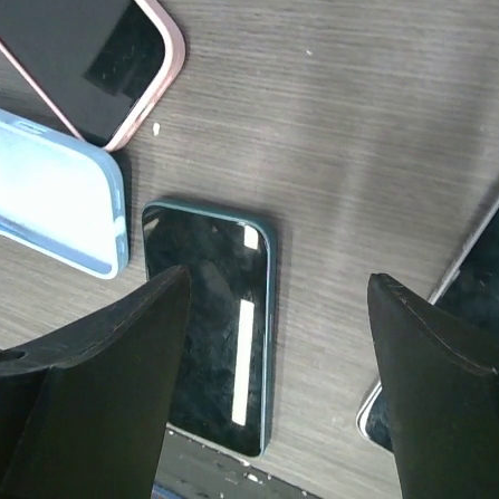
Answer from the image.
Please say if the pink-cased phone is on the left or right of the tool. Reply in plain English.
Confirmed: left.
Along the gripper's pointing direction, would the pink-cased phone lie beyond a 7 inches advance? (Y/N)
N
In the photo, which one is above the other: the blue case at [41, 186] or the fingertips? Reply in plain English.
The blue case at [41, 186] appears above the fingertips in the photo.
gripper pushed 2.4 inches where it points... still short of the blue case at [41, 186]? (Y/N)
Y
